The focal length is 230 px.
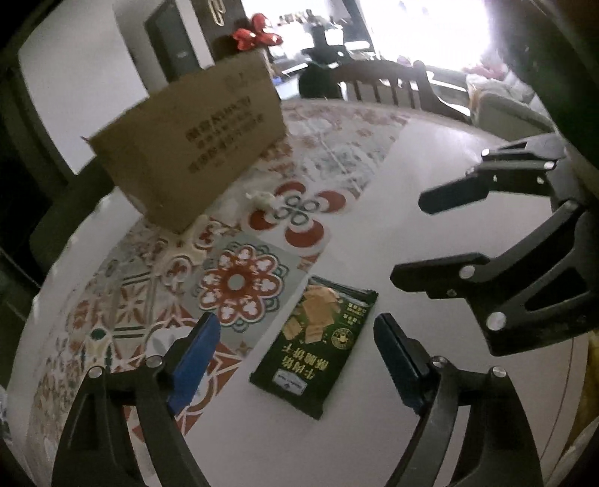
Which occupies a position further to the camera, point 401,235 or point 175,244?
point 175,244

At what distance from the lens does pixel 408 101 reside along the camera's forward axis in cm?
50.8

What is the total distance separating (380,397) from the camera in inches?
4.51

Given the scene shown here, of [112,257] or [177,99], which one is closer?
[177,99]

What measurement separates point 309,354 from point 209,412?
0.086 meters

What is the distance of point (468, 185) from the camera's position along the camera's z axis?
0.369ft

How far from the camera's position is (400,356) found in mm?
78

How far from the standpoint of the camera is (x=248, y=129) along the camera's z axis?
0.262 m

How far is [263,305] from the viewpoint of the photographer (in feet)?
0.560

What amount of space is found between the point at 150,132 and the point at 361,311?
0.766ft

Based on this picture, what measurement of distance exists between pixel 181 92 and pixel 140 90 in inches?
50.55

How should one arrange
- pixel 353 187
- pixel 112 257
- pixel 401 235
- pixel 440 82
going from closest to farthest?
pixel 401 235
pixel 353 187
pixel 112 257
pixel 440 82

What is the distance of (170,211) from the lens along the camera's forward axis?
215mm

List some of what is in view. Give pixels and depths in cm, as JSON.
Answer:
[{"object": "green snack packet", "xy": [318, 344], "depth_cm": 13.4}]

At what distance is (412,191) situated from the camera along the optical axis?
0.208 meters

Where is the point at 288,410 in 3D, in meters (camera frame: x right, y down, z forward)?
(-0.005, 0.098, 0.122)

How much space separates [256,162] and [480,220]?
0.944 feet

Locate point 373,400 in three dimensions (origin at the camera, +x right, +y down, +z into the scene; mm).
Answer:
(47, 89, 115)
